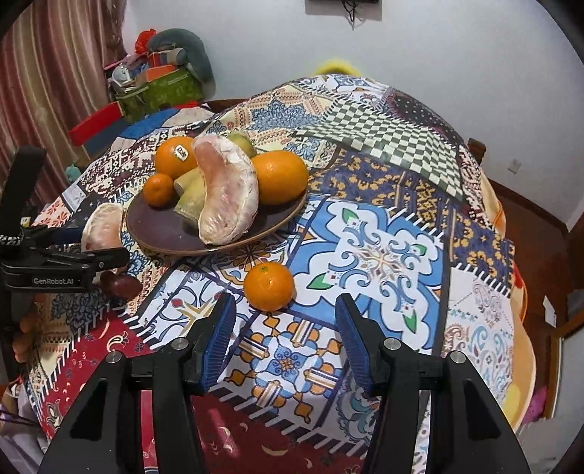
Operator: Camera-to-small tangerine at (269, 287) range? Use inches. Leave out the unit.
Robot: 5.5
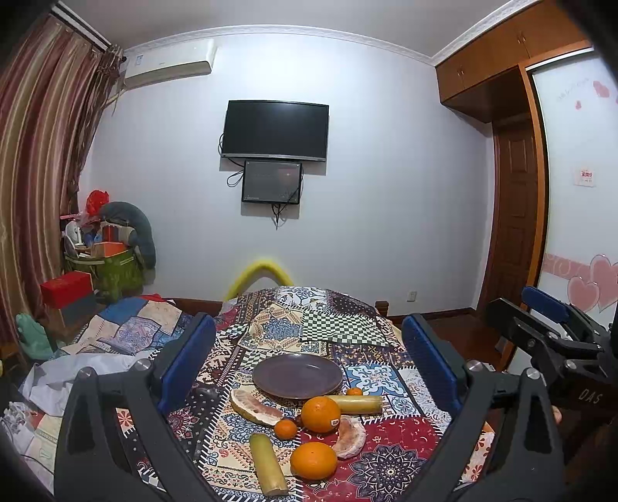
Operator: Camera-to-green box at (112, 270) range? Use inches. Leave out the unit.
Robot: 45.0
